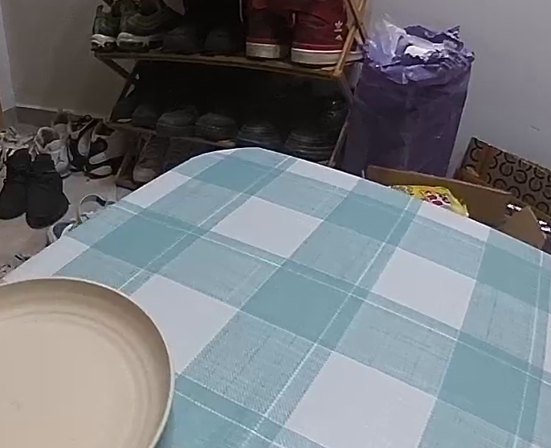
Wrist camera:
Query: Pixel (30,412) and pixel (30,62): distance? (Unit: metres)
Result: Around 1.906 metres.
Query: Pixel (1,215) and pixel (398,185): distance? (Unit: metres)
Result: Around 1.059 metres.
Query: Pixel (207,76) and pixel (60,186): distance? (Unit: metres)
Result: Around 0.512 metres.
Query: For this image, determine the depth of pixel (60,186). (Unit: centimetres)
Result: I'd estimate 131.8 centimetres.
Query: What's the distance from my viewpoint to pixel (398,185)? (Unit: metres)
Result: It's roughly 0.912 metres from the lens.
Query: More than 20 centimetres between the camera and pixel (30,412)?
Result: Yes
